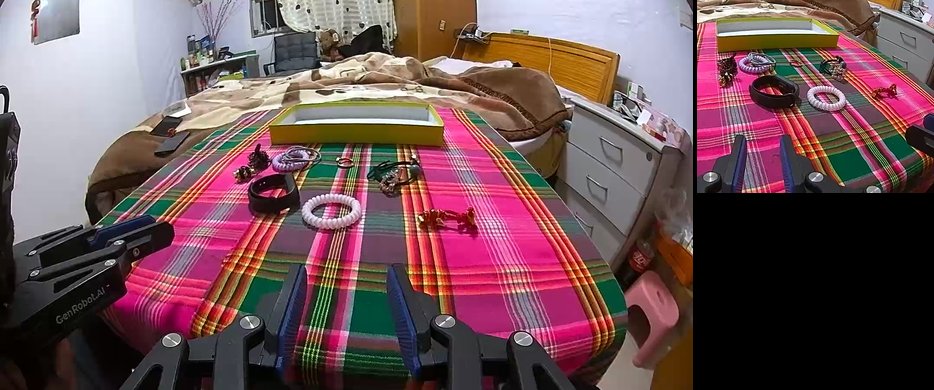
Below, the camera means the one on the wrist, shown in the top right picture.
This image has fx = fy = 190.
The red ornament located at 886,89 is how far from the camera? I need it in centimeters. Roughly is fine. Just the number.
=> 32
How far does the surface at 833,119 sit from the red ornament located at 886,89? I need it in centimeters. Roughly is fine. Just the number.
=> 14
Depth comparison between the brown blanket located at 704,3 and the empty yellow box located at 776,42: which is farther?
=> brown blanket
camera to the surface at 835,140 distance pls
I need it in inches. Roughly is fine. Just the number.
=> 8
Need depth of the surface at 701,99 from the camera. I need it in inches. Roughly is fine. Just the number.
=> 8
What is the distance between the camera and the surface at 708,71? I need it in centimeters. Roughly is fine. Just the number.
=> 27
